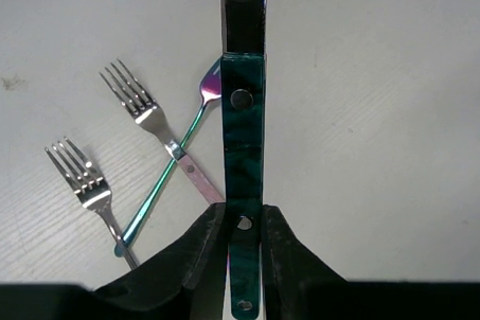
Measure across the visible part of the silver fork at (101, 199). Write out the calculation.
Actual span ≈ 2.5 cm
Edge pixels: (87, 209), (112, 192)
Span in the image = √((112 - 87)² + (209 - 192)²) = 30 px
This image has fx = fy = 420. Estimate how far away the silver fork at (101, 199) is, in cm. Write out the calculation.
Depth = focal length · actual span / span in the image = 420 · 2.5 / 30 = 35.0 cm
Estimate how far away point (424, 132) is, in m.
0.378
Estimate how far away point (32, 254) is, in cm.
34.4
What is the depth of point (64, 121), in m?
0.360
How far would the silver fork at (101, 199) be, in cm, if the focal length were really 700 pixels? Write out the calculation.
Depth = focal length · actual span / span in the image = 700 · 2.5 / 30 = 58.3 cm
